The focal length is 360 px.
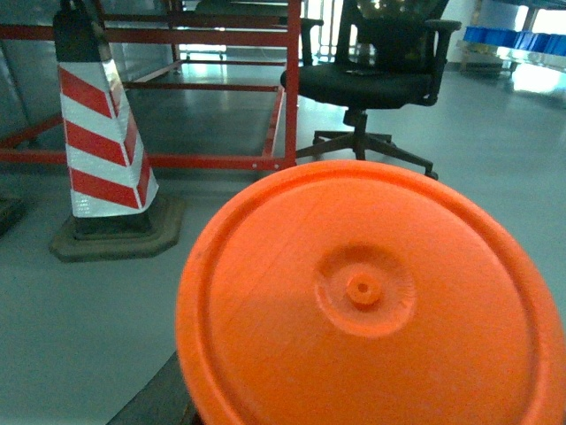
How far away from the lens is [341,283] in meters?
0.069

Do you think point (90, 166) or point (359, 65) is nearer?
point (90, 166)

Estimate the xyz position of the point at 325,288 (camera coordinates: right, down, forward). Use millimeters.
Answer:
(7, 13, 70)

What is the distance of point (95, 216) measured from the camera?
1044 millimetres

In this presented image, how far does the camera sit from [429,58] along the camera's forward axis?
1398 mm

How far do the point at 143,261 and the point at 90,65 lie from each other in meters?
0.538

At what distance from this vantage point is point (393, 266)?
0.069 meters

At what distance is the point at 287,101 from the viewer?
3.981 feet

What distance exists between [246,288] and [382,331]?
2.7 cm

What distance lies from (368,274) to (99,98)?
1.053 meters

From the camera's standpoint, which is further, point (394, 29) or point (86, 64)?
point (394, 29)

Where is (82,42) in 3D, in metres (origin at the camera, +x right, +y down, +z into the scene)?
(-0.511, -0.442, 0.877)

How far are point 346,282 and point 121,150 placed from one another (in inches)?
41.48

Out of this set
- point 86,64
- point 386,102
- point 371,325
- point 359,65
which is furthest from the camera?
point 359,65

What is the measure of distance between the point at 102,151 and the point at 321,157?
1069 mm

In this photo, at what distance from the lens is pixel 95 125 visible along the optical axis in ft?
3.117

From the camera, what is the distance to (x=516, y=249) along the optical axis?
0.067 metres

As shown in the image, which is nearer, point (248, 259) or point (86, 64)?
point (248, 259)

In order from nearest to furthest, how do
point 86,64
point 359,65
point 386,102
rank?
point 86,64
point 386,102
point 359,65

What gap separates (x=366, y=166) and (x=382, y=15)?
162.5 cm

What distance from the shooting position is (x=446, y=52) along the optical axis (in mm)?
1224

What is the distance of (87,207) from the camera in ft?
3.378

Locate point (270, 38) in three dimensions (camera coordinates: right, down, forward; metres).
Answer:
(-0.060, -0.564, 1.098)
